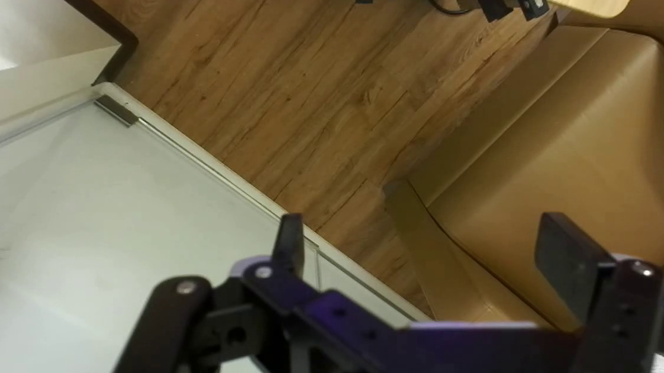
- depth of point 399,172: 53 inches.
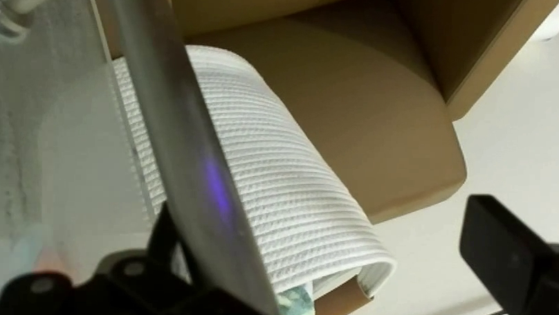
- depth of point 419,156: 37 inches.
